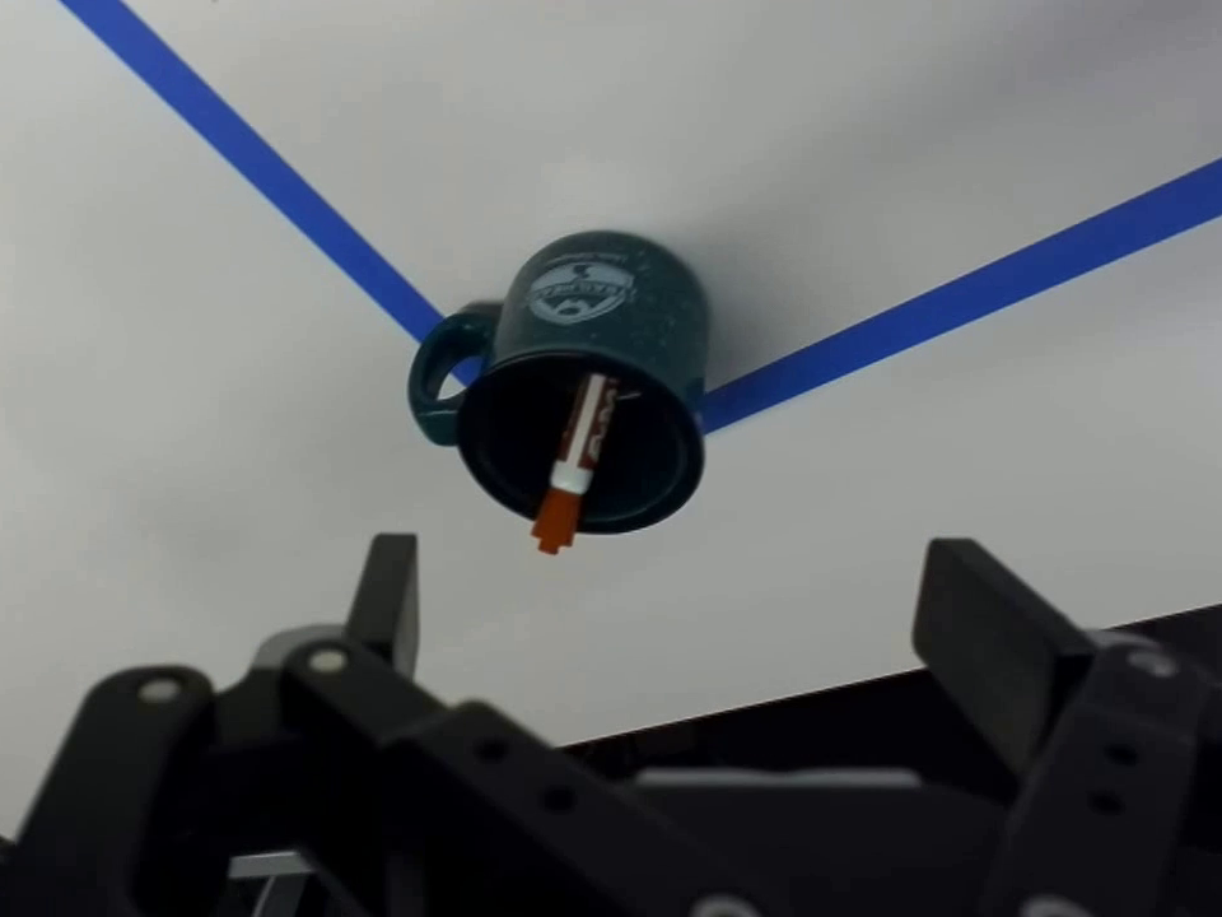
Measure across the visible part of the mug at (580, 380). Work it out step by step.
True span ≈ 13.2 cm
Endpoints: (409, 374), (703, 385)
Span in pixels = √((703 - 409)² + (385 - 374)²) = 294 px
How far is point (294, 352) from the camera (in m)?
0.514
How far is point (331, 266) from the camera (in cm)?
46.4
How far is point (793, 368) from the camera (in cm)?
44.9
